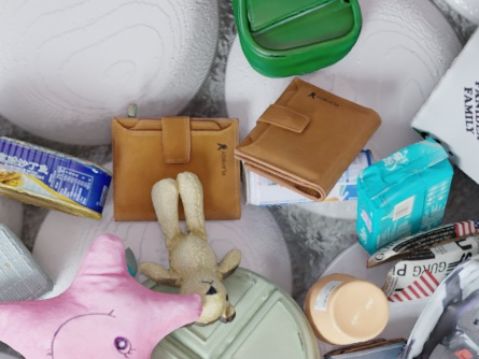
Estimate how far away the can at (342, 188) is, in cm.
102.9
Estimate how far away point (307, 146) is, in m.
0.989
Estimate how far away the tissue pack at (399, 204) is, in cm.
101.1
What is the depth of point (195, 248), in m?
0.945
